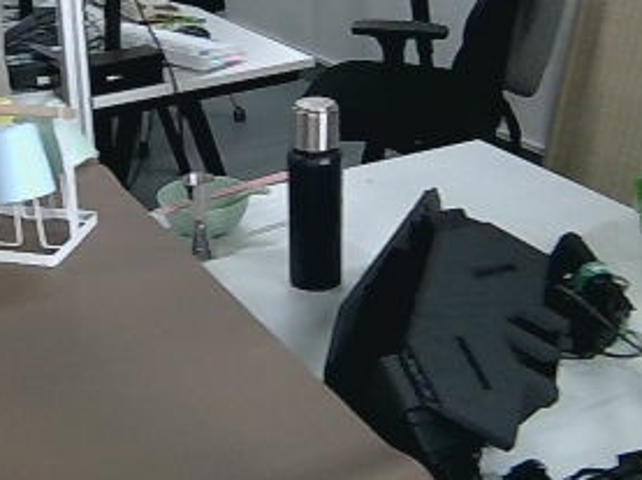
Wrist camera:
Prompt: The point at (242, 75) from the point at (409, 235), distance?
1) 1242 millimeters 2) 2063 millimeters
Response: 1

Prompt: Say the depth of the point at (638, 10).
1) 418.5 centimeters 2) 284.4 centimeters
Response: 2

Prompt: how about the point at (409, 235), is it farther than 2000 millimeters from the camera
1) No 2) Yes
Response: 1

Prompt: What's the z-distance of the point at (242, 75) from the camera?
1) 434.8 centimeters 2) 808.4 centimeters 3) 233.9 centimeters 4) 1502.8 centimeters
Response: 3

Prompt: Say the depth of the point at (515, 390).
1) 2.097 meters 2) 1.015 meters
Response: 2

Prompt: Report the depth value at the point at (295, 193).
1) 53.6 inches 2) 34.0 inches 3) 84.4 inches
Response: 1

